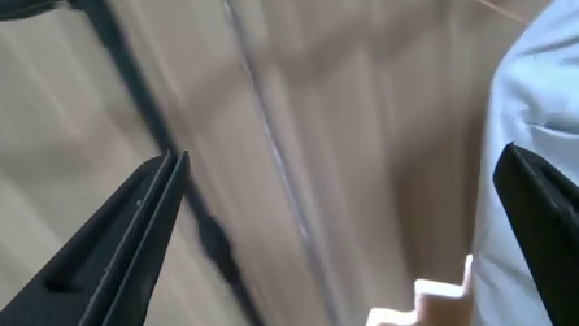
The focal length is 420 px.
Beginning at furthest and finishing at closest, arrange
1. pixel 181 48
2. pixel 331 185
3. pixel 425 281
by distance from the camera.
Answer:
pixel 425 281, pixel 331 185, pixel 181 48

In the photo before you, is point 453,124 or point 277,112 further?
point 453,124

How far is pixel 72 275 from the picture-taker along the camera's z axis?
0.10 m

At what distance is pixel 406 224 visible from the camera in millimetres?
1024

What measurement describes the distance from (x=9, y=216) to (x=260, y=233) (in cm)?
43.2

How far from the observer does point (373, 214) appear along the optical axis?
96.0cm

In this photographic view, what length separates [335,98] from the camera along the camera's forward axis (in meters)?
0.76

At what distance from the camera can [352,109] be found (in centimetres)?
78.5

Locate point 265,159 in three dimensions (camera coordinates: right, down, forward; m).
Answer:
(-0.044, -0.006, 0.747)

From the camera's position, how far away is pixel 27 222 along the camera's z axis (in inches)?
26.77

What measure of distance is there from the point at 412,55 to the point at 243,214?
44.6cm

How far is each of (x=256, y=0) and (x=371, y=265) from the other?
28.08 inches

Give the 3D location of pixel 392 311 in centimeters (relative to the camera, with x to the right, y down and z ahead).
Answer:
(29.7, 43.1, 120.9)

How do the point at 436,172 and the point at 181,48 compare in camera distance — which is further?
the point at 436,172

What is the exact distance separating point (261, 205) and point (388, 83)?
334 millimetres

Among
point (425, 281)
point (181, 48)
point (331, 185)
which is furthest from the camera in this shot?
point (425, 281)

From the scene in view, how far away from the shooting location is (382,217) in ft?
3.20

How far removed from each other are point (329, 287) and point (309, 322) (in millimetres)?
143

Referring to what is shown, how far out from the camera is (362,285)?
108.8 cm

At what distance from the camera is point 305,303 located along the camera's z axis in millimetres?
995

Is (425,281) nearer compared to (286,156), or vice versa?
(286,156)

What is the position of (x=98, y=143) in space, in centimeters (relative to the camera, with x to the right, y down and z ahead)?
(-28.9, -2.9, 65.1)

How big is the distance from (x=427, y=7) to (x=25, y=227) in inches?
30.10
